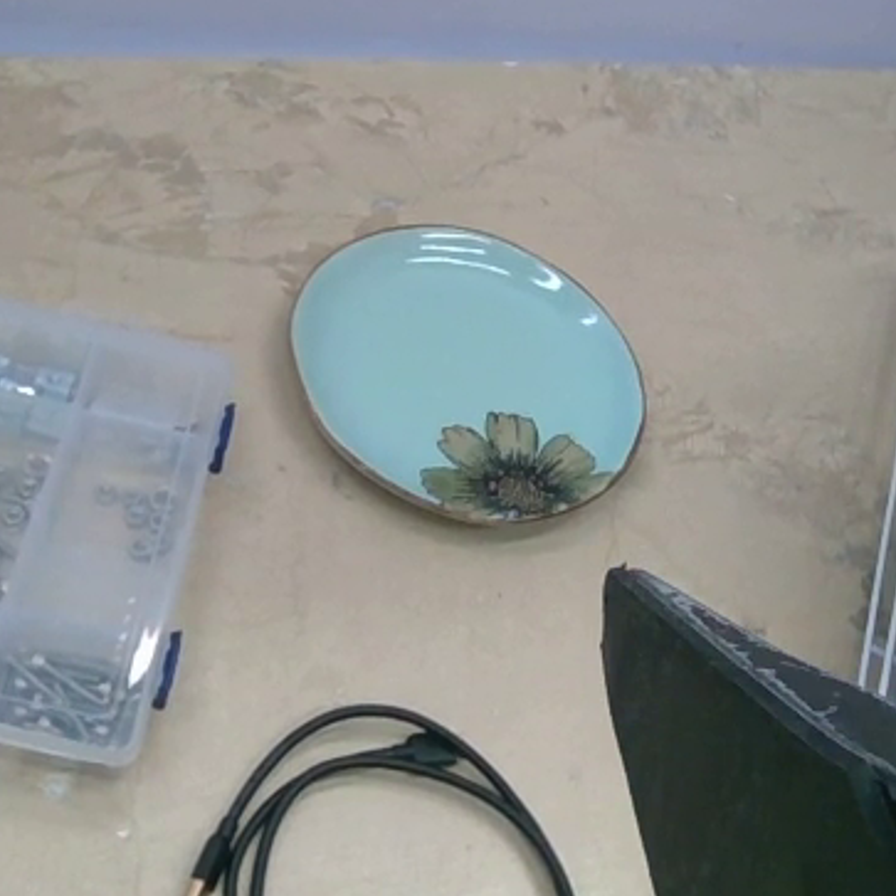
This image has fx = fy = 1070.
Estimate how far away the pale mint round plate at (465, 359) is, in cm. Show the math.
Physical size ≈ 19.9 cm
Edges: (301, 292), (630, 456)
Apparent size = √((630 − 301)² + (456 − 292)²) = 368 px
Distance = focal length × physical size ÷ apparent size = 1070 × 19.9 ÷ 368 = 57.9 cm
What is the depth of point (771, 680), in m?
0.10
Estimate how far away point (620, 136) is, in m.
0.76
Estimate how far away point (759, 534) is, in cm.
58.4
